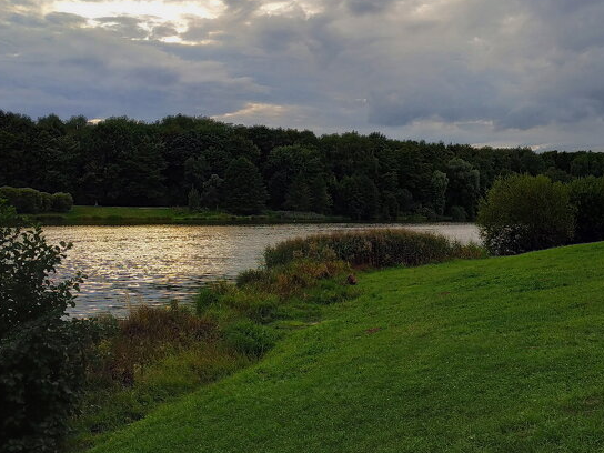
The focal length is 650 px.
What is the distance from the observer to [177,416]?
11.2 meters

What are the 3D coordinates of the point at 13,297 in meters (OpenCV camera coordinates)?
(-4.51, 1.08, 11.40)

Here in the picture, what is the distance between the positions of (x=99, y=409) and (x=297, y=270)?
53.2 ft

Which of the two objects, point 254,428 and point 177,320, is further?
point 177,320

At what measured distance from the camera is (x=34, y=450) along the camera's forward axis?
10538 millimetres

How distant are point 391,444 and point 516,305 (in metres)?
7.66

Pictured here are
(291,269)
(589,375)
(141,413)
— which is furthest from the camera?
(291,269)

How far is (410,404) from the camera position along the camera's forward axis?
878 centimetres

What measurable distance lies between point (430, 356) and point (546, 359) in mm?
2210

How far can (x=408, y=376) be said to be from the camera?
33.1ft

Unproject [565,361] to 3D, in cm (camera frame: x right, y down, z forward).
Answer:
(380, 195, 909)

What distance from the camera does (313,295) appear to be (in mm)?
25149

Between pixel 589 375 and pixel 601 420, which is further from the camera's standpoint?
pixel 589 375

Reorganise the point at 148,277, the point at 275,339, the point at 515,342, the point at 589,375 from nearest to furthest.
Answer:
the point at 589,375
the point at 515,342
the point at 275,339
the point at 148,277

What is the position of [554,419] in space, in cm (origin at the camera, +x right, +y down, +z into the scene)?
(280, 214, 705)

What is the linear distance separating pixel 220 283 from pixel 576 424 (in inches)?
868

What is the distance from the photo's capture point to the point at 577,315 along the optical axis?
12.0m

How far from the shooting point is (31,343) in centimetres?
1079

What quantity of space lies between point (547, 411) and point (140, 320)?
1473 centimetres

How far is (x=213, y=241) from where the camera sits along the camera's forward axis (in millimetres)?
61356

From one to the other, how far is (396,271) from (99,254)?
943 inches

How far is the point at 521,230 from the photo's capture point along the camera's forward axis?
3805cm

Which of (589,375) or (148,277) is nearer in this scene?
(589,375)
